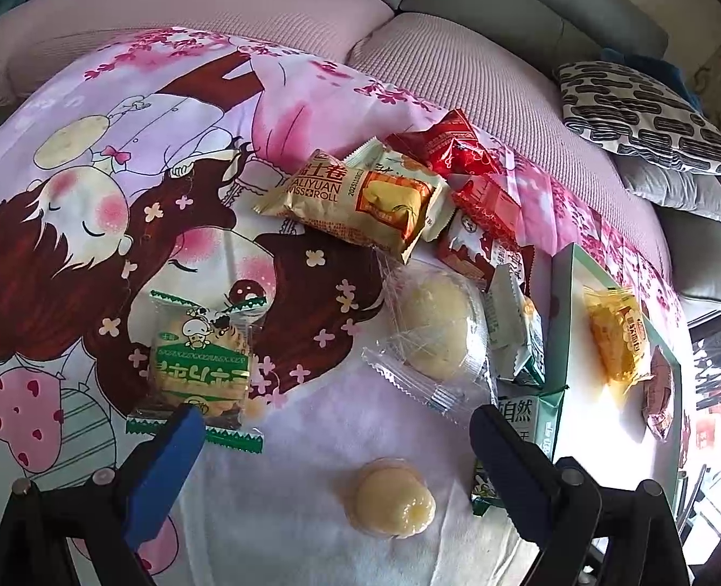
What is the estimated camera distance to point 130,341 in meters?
0.142

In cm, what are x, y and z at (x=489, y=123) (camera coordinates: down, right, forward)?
(-22.3, 17.2, 36.9)

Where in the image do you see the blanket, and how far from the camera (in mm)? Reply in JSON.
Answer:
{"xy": [67, 246], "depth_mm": 142}

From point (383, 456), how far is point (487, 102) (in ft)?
1.479

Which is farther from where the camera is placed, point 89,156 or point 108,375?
point 89,156

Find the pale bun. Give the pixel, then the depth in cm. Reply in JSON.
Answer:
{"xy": [437, 330], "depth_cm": 15.3}

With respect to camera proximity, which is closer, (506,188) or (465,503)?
(465,503)

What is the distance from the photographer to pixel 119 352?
13.8 centimetres

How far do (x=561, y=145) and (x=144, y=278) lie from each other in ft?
1.793

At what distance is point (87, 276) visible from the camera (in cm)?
14.3

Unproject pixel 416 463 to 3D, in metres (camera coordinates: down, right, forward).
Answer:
(0.095, 0.033, 0.167)

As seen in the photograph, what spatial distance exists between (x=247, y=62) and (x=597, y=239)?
0.446m

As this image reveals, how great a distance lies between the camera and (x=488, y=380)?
0.521 feet

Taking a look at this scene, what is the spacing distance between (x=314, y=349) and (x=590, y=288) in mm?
281

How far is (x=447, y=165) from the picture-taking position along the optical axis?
245 mm

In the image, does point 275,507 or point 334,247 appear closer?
point 275,507

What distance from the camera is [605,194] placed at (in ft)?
1.348

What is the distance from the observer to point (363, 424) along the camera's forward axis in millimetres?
167

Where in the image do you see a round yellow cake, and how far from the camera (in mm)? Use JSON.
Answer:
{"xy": [393, 497], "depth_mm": 140}

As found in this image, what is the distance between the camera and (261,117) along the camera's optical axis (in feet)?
0.735
